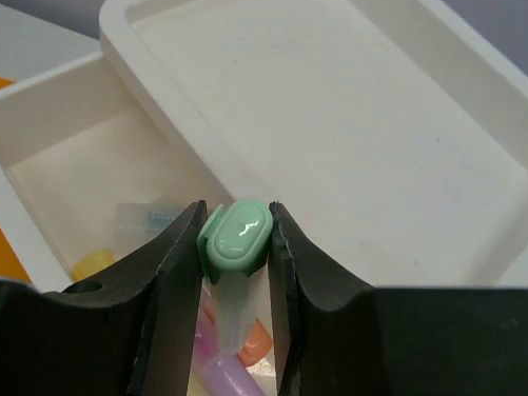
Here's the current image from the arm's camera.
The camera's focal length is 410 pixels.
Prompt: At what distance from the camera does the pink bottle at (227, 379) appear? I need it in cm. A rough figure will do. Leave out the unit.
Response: 22

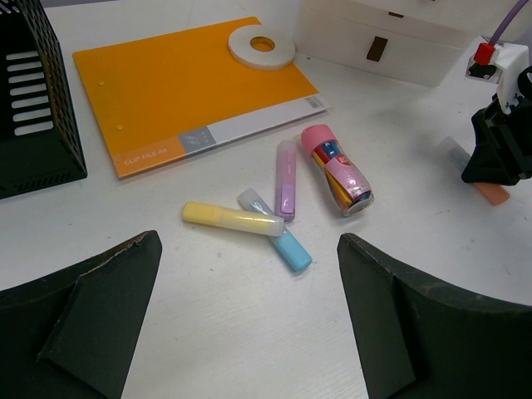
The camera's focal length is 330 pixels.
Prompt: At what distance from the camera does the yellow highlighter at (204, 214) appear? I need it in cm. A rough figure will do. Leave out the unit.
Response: 37

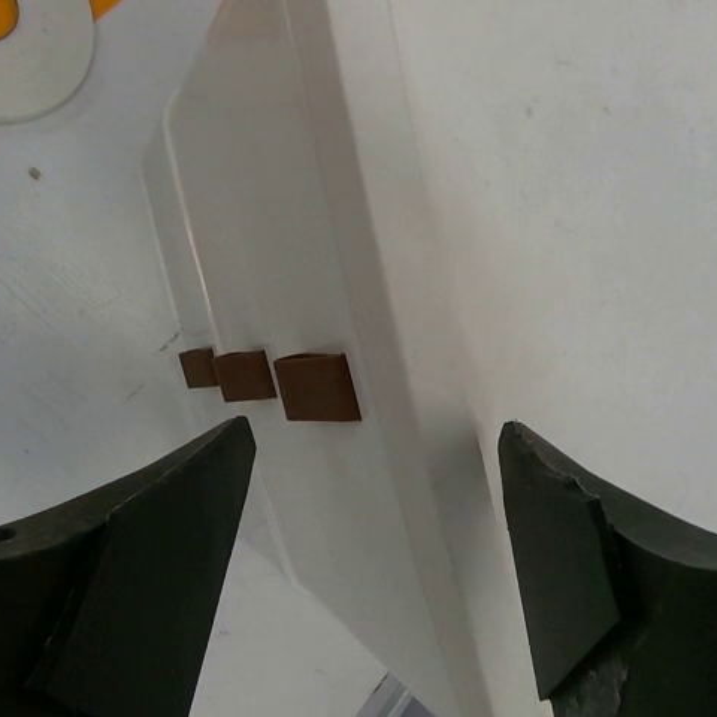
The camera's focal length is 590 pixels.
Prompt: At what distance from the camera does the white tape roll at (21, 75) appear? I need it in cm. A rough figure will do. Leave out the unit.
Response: 30

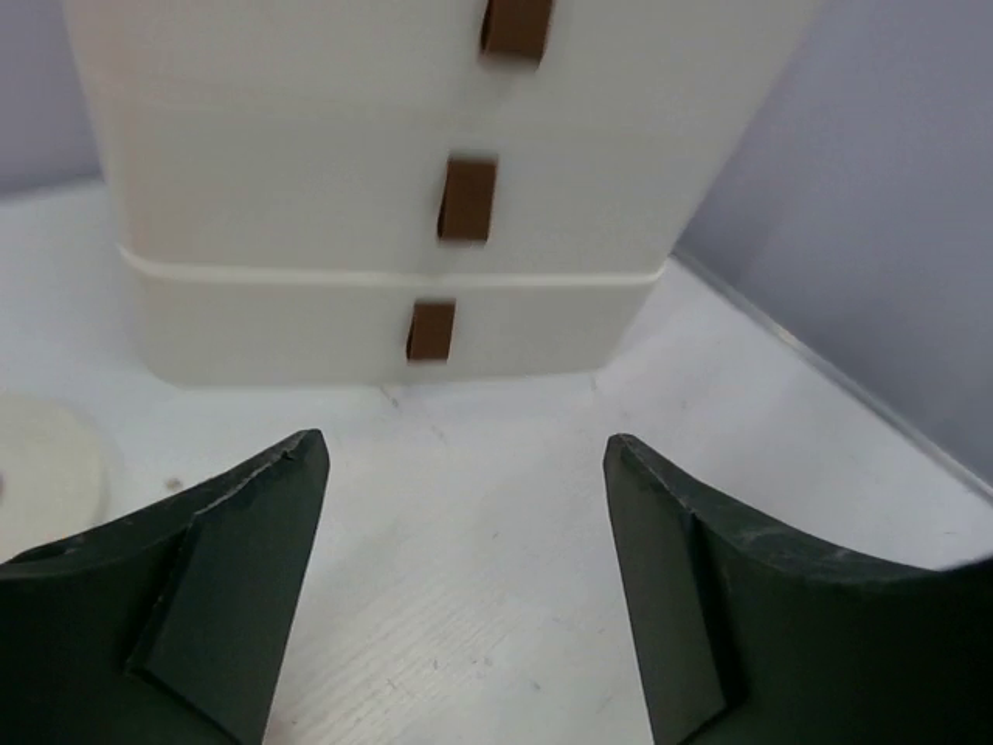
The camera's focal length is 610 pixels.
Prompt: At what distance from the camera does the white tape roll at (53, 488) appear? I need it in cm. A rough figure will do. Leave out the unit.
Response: 25

